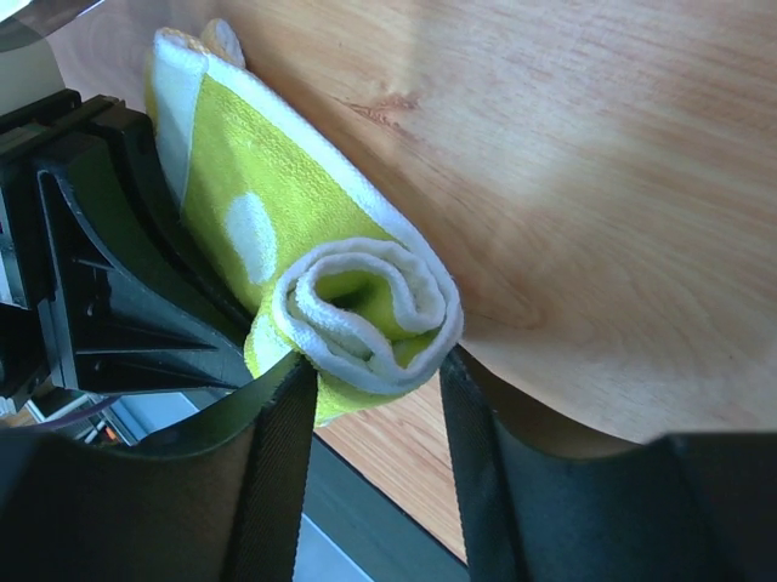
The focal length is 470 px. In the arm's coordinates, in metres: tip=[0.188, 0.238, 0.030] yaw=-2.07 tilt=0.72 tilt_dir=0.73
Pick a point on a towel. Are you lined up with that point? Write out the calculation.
Towel: pixel (346, 287)
Going straight down, the gripper lands at: (379, 353)
Offset right in the picture ≈ -0.006 m
Offset up in the picture ≈ 0.026 m
Picture right, in the arm's axes = (cos(yaw), sin(yaw)) = (cos(-2.07), sin(-2.07)) = (-0.479, -0.878)
Picture up, in the arm's axes = (-sin(yaw), cos(yaw)) = (0.878, -0.479)
Move = offset right * picture right + offset up * picture up = -0.006 * (-0.479, -0.878) + 0.026 * (0.878, -0.479) = (0.026, -0.007) m
Target = tip + move = (0.188, 0.238) + (0.026, -0.007) = (0.214, 0.231) m
Distance to move = sqrt(0.026^2 + (-0.007)^2) = 0.027 m
Lined up (within 0.02 m)? 0.027 >= 0.02, so no
